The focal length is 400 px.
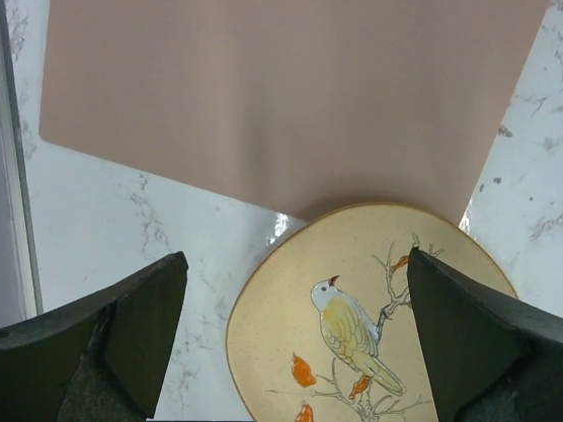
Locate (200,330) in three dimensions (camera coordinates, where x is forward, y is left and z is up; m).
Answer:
(0.307, 0.062, -0.092)

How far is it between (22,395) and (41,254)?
0.29 metres

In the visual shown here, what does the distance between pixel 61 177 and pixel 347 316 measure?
0.23m

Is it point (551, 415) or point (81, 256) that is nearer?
point (551, 415)

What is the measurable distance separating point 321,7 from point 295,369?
25.1 cm

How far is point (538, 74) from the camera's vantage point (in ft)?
0.85

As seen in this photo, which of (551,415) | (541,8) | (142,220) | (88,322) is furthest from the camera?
(142,220)

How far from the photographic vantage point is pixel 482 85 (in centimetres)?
25.1

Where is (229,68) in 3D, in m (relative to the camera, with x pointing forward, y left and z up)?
(0.267, 0.035, 0.096)

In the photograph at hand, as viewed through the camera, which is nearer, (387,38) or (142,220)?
(387,38)

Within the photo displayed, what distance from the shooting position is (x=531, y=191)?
0.27 meters

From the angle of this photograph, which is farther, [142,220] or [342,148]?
[142,220]

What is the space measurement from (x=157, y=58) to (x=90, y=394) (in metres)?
0.24

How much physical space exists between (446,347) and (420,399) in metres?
0.21

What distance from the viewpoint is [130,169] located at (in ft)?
0.97

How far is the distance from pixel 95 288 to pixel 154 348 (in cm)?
22.1

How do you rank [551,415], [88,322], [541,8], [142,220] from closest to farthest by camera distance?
[551,415], [88,322], [541,8], [142,220]

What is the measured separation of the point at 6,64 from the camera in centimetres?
29.4

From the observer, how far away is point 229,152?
28.1cm

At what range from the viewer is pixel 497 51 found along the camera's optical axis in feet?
0.81

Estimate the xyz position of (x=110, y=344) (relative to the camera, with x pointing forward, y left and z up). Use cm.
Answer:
(9.2, 3.9, -3.1)

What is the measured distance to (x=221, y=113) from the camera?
10.85 inches

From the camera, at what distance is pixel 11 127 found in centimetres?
30.0
